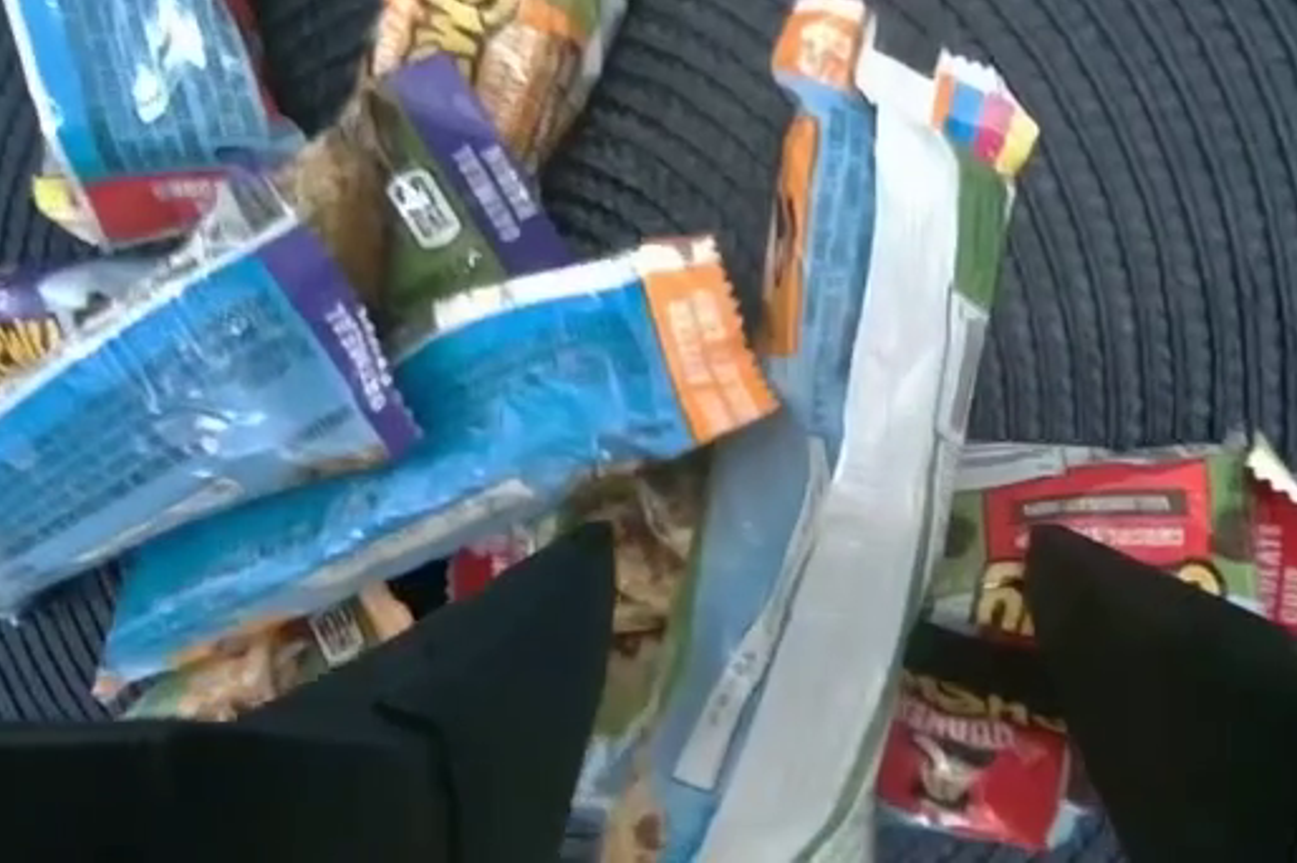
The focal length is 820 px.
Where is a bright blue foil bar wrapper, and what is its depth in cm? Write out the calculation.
Pixel: (218, 397)
Endpoints: (103, 316), (188, 521)
Apparent span = sqrt((188 - 103)^2 + (521 - 316)^2) = 222 px
Real span: about 3.1 cm
Distance from the camera = focal length * real span / apparent span = 820 * 3.1 / 222 = 11.5 cm
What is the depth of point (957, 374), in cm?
10.0
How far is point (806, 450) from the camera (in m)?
0.100
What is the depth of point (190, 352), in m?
0.106
